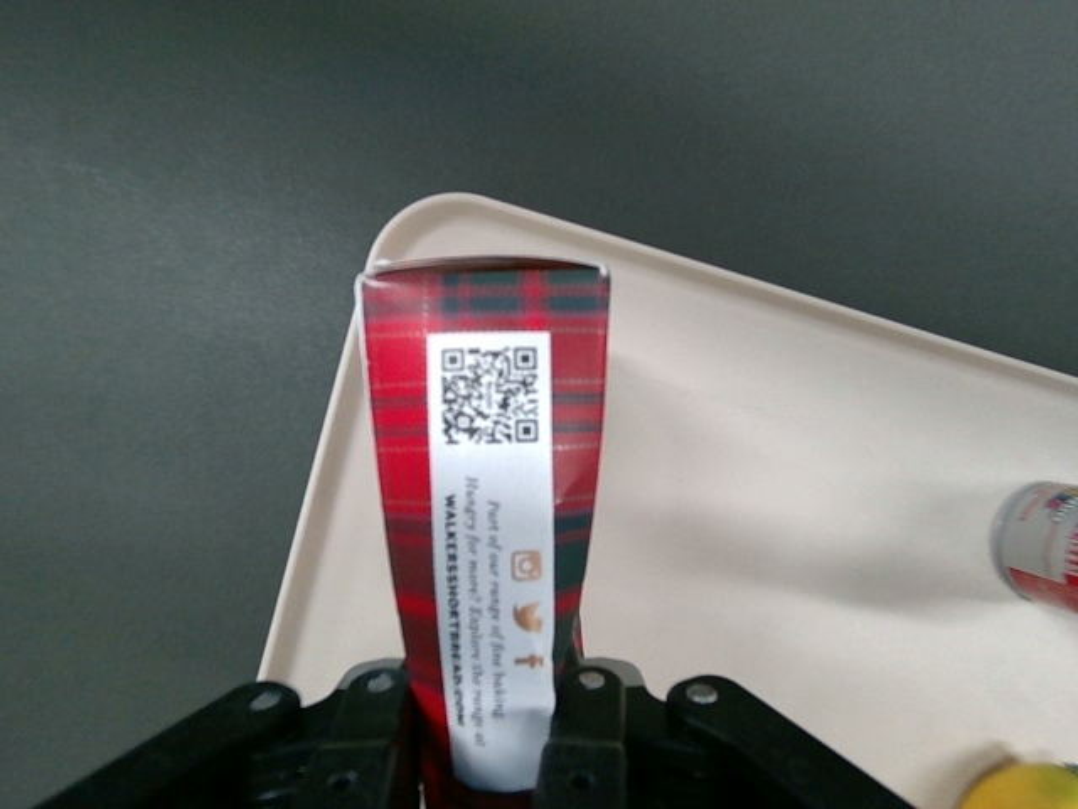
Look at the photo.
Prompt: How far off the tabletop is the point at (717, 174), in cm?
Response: 0.0 centimeters

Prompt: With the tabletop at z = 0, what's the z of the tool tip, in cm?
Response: 9.6 centimeters

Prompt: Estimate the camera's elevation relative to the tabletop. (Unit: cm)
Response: 25.8 centimeters

